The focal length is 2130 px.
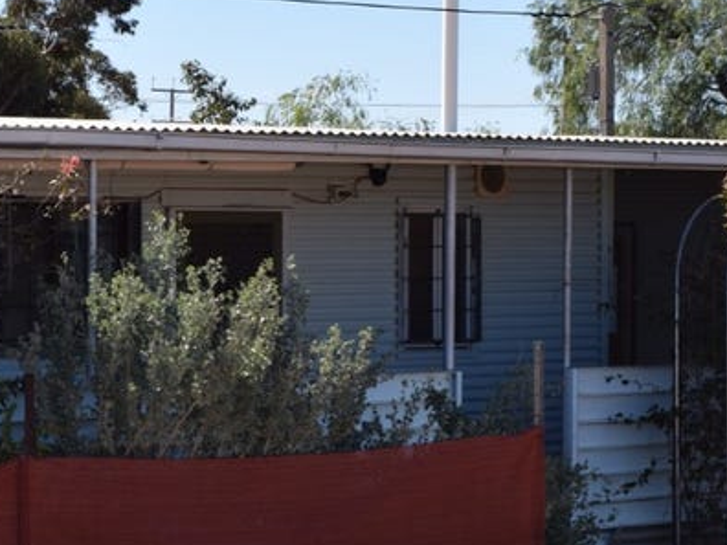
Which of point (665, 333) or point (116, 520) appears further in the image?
point (665, 333)

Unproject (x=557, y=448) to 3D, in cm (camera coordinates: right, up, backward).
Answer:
(139, -127, -1539)

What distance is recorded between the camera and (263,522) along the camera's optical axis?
10.4 m

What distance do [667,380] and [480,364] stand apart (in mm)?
2354

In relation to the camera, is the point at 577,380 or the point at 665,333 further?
the point at 665,333

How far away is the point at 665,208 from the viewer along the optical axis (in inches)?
718

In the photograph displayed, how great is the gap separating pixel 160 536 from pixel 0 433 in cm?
181

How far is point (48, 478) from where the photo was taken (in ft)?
32.5

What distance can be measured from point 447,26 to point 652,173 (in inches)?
151

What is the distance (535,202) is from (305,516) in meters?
6.68

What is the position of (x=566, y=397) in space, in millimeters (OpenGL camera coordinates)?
(1320, -813, -13943)

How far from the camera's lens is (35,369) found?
1103 centimetres

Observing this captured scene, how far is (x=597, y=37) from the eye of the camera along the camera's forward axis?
37866 millimetres

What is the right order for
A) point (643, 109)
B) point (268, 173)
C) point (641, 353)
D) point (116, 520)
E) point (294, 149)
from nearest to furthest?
point (116, 520) < point (294, 149) < point (268, 173) < point (641, 353) < point (643, 109)

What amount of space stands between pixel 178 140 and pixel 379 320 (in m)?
4.10

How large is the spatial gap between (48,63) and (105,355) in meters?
28.6

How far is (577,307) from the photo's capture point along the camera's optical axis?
1701 cm

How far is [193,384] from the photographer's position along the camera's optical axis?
10.6 metres

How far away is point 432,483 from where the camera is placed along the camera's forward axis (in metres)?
10.8

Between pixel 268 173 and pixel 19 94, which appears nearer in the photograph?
pixel 268 173

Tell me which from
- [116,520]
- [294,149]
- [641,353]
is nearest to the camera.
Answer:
[116,520]

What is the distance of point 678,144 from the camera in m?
14.6

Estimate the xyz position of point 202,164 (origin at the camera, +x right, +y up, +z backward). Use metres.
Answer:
(-1.01, 0.68, -13.44)
